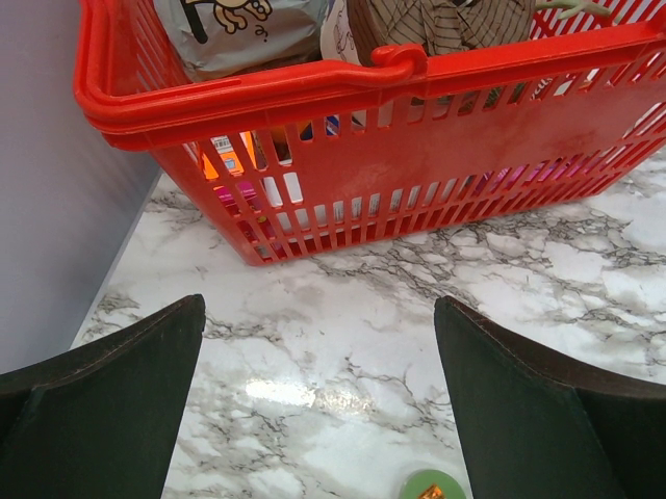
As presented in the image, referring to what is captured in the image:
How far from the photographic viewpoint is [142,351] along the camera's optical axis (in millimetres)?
102

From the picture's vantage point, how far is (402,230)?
1.309 ft

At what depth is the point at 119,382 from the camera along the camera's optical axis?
0.091 meters

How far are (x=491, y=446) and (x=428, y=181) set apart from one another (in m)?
0.240

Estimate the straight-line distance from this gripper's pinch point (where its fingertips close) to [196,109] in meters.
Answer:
0.105

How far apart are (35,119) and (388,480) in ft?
1.336

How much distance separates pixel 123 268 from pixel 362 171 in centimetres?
27.8

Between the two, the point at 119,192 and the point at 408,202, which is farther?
the point at 119,192

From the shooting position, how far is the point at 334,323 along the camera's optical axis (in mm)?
381

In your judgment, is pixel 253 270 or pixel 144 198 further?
pixel 144 198

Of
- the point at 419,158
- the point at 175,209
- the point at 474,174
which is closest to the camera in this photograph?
the point at 419,158

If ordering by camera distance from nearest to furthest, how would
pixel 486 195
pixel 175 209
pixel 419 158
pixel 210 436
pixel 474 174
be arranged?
pixel 419 158 → pixel 474 174 → pixel 210 436 → pixel 486 195 → pixel 175 209

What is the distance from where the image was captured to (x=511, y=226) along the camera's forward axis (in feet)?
1.394

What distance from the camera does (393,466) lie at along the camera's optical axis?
32.6cm

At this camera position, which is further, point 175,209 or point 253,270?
point 175,209

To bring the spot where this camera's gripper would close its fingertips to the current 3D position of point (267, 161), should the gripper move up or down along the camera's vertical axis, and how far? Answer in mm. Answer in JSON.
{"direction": "up", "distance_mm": 75}

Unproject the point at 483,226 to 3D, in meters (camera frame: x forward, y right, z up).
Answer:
(0.426, 0.154, 0.030)

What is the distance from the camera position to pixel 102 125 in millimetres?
178

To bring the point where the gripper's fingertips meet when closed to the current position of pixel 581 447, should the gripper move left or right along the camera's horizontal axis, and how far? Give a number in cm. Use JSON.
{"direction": "right", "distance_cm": 4.4}

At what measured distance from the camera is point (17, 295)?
339mm

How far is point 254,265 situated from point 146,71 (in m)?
0.196

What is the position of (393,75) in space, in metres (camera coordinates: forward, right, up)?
(0.182, 0.026, 0.080)

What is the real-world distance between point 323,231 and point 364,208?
4.4 cm

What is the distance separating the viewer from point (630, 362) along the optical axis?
35.9cm

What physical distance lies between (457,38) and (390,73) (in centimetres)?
6.2

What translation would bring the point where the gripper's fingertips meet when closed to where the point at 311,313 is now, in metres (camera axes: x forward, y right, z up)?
(0.237, -0.016, -0.037)

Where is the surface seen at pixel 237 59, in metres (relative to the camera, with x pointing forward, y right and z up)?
(0.337, -0.082, 0.162)
